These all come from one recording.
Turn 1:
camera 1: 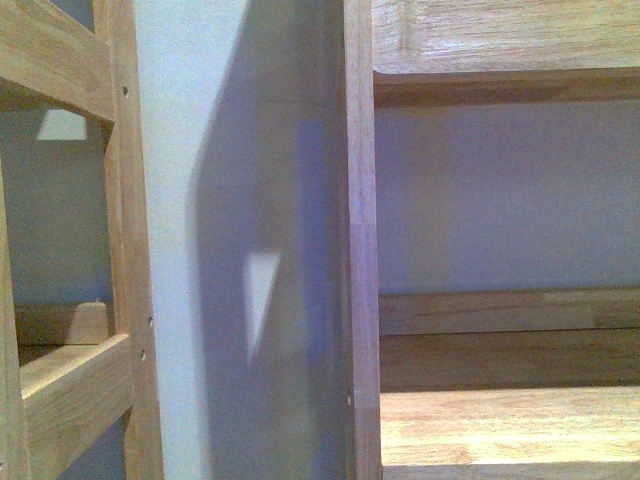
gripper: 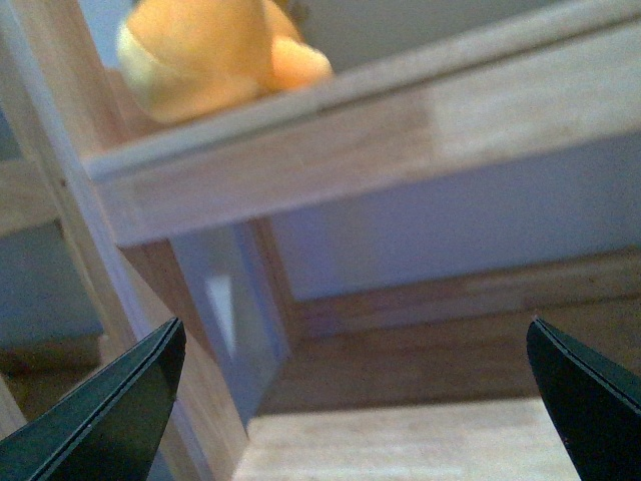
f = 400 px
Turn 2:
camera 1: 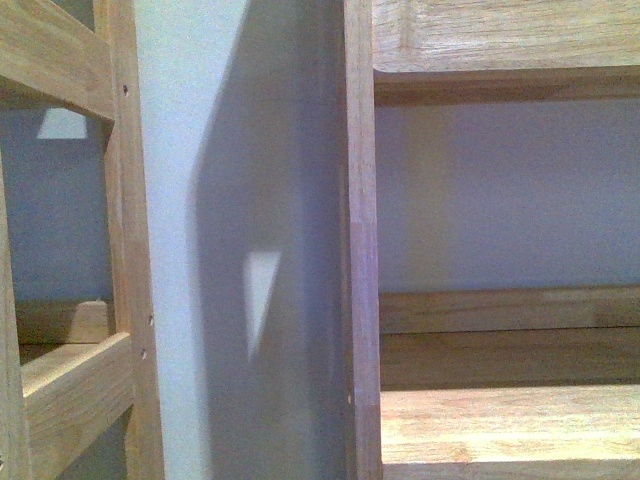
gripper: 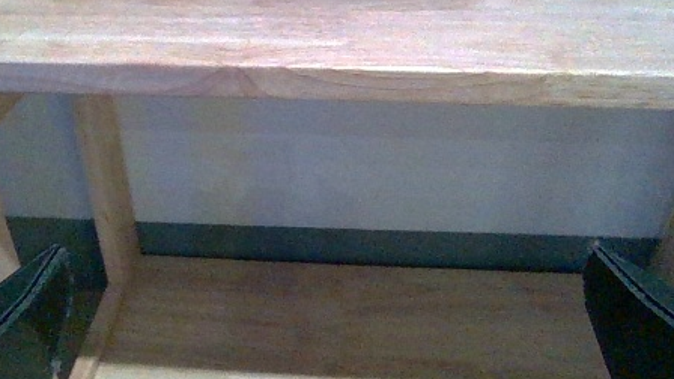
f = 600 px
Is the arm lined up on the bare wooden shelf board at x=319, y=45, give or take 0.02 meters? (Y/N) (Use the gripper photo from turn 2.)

N

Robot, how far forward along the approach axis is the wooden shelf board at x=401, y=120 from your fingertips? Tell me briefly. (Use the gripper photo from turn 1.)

0.162 meters.

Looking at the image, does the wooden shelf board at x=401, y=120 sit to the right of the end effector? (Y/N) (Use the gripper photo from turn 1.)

Y

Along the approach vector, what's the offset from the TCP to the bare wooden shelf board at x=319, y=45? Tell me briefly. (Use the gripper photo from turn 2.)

Roughly 0.191 meters.

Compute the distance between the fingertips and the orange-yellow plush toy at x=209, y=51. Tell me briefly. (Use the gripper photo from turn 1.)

approx 0.232 meters

